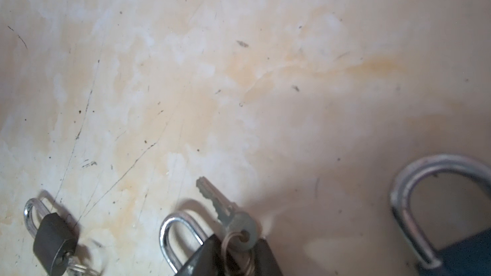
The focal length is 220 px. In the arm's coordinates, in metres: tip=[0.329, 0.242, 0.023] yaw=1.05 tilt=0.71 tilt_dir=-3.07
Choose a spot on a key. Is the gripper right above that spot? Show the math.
Key: at (235, 219)
Spot straight below the gripper: (229, 256)
Offset right in the image: about 0.000 m
Offset up in the image: about 0.012 m
Image right, in the arm's axes = (cos(yaw), sin(yaw)) = (cos(1.05), sin(1.05)) = (0.498, 0.867)
Image up, in the arm's axes = (-sin(yaw), cos(yaw)) = (-0.867, 0.498)
Move = offset right * image right + offset up * image up = 0.000 * (0.498, 0.867) + 0.012 * (-0.867, 0.498) = (-0.010, 0.006) m
New position = tip + move = (0.329, 0.242) + (-0.010, 0.006) = (0.319, 0.248) m
Length of the move = sqrt((-0.010)^2 + 0.006^2) = 0.012 m
Lined up (within 0.02 m)? 0.012 < 0.02, so yes
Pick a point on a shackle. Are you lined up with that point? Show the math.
Shackle: at (461, 165)
Spot straight below the gripper: (229, 256)
Offset right in the image: about 0.079 m
Offset up in the image: about 0.036 m
Image right, in the arm's axes = (cos(yaw), sin(yaw)) = (cos(1.05), sin(1.05)) = (0.498, 0.867)
Image up, in the arm's axes = (-sin(yaw), cos(yaw)) = (-0.867, 0.498)
Move = offset right * image right + offset up * image up = 0.079 * (0.498, 0.867) + 0.036 * (-0.867, 0.498) = (0.008, 0.086) m
New position = tip + move = (0.329, 0.242) + (0.008, 0.086) = (0.337, 0.328) m
Length of the move = sqrt(0.008^2 + 0.086^2) = 0.086 m
Lined up (within 0.02 m)? 0.086 >= 0.02, so no
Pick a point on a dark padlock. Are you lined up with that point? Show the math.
Dark padlock: at (56, 240)
Spot straight below the gripper: (229, 256)
Offset right in the image: about -0.131 m
Offset up in the image: about -0.014 m, ignoring height (the point only appears above the landing spot because of the viewpoint)
Image right, in the arm's axes = (cos(yaw), sin(yaw)) = (cos(1.05), sin(1.05)) = (0.498, 0.867)
Image up, in the arm's axes = (-sin(yaw), cos(yaw)) = (-0.867, 0.498)
Move = offset right * image right + offset up * image up = -0.131 * (0.498, 0.867) + (-0.014) * (-0.867, 0.498) = (-0.053, -0.121) m
New position = tip + move = (0.329, 0.242) + (-0.053, -0.121) = (0.276, 0.121) m
Length of the move = sqrt((-0.053)^2 + (-0.121)^2) = 0.132 m
Lined up (within 0.02 m)? 0.132 >= 0.02, so no
